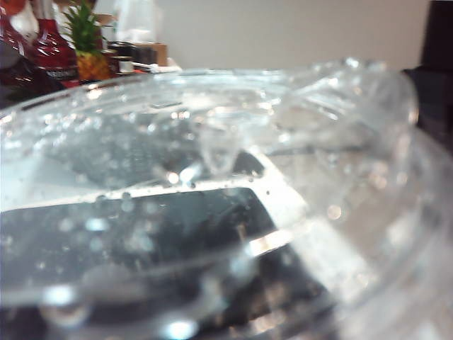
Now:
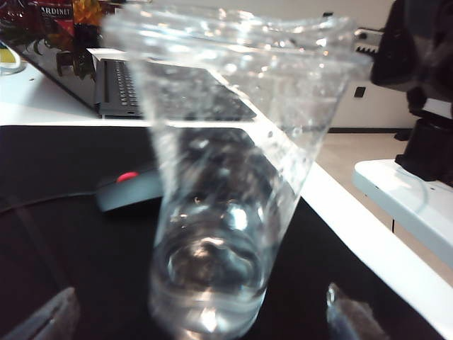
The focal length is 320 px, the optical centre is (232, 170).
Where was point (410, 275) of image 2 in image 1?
out of view
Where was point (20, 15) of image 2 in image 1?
[27, 79]
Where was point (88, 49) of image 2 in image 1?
hidden
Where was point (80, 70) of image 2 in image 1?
hidden
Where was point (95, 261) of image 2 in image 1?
out of view
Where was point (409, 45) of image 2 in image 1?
moved
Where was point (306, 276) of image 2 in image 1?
out of view
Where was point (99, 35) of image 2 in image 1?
hidden
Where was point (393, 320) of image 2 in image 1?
out of view
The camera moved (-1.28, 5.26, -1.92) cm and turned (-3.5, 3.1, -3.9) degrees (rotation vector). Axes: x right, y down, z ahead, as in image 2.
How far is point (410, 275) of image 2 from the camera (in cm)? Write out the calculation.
Match in image 1: out of view, so can't triangulate
Depth by eye ≈ 23.1 cm
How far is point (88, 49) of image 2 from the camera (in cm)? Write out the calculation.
Match in image 1: hidden, so can't triangulate
Depth by eye ≈ 67.0 cm
